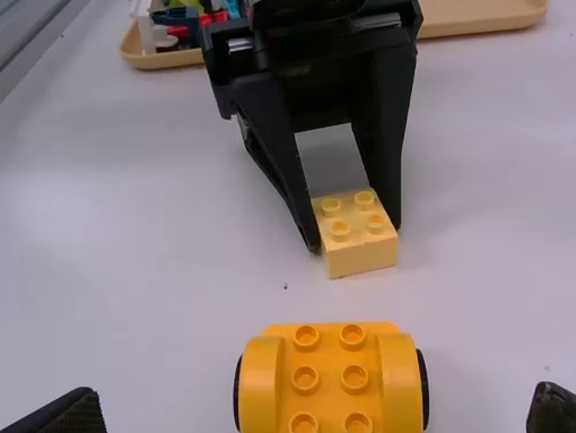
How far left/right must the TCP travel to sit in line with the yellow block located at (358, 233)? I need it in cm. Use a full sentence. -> In the left-right direction, the yellow block located at (358, 233) is displaced from the claw by 2.0 cm to the right.
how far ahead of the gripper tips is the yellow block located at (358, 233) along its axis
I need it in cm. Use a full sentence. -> Only counting the approach direction, the yellow block located at (358, 233) is forward of the fingertip plane by 10.8 cm.
